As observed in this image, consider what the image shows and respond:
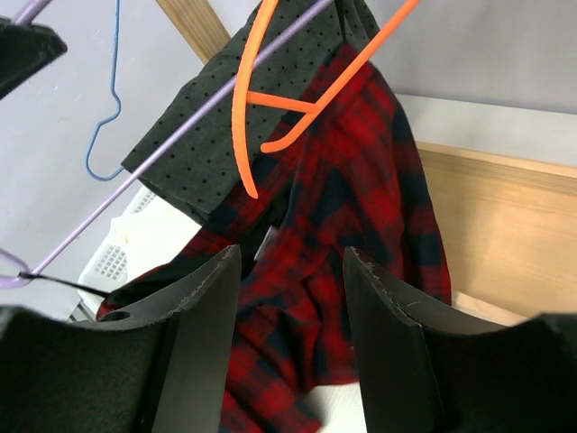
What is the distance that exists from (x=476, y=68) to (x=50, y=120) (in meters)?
0.820

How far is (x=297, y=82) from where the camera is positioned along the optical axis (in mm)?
449

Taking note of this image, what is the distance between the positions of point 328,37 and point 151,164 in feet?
0.949

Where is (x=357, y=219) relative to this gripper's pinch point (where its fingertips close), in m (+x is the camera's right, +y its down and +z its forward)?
(0.085, -0.009, 0.224)

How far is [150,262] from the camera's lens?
750 mm

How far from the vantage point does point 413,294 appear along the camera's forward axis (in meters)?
0.094

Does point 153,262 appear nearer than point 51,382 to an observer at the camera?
No

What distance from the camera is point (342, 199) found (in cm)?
36.2

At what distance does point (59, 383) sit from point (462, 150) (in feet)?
1.955

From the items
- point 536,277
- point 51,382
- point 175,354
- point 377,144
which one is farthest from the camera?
point 536,277

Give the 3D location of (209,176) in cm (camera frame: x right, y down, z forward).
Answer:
(-7.2, -3.7, 38.0)

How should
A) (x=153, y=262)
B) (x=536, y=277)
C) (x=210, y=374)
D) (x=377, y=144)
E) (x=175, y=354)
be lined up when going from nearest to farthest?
(x=175, y=354)
(x=210, y=374)
(x=377, y=144)
(x=536, y=277)
(x=153, y=262)

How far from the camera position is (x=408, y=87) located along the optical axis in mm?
709

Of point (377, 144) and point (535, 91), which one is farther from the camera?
point (535, 91)

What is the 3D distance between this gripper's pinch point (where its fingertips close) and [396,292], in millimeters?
64

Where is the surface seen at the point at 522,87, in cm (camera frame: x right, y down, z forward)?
(40.3, -20.0, 57.1)

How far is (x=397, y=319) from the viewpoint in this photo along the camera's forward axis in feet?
0.247

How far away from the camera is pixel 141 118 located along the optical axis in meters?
0.900

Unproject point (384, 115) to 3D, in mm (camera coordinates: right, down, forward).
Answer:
(104, -93, 343)

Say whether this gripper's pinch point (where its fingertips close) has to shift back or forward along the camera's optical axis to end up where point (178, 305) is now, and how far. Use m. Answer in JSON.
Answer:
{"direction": "back", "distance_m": 0.061}

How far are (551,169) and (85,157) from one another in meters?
0.891

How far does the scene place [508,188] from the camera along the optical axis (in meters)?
0.544

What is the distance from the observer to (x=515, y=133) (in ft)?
1.949

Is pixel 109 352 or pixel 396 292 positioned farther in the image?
pixel 396 292

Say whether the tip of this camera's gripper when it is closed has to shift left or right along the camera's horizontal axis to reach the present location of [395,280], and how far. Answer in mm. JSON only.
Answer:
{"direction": "right", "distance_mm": 36}

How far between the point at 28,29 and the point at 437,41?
0.580 meters

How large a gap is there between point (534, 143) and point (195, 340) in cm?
67.3
